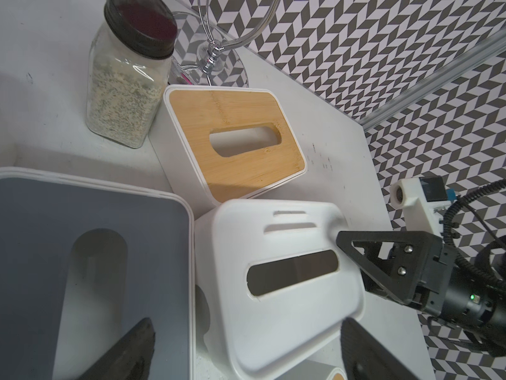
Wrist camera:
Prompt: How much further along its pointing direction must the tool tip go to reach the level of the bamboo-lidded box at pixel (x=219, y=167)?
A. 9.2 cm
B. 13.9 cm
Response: B

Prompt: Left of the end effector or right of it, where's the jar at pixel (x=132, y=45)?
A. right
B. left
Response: B

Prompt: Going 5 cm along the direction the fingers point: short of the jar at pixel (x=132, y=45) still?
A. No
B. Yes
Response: B

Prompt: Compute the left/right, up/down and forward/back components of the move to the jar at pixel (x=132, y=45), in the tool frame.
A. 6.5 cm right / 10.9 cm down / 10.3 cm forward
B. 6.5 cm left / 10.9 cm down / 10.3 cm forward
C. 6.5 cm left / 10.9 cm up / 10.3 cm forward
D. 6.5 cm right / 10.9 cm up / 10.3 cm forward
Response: C

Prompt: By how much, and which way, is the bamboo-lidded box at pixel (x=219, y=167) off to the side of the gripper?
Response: 1.3 cm left.

